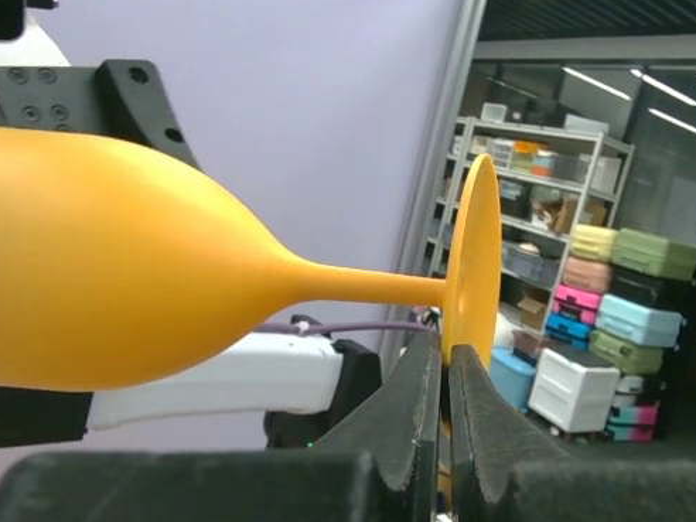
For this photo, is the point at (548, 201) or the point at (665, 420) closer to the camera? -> the point at (665, 420)
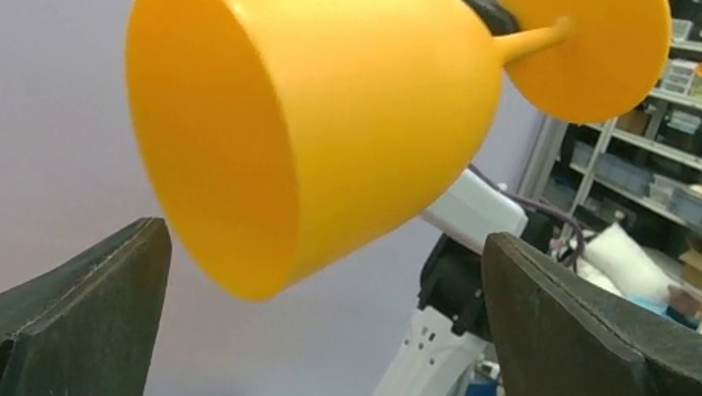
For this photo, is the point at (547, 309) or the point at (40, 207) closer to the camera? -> the point at (547, 309)
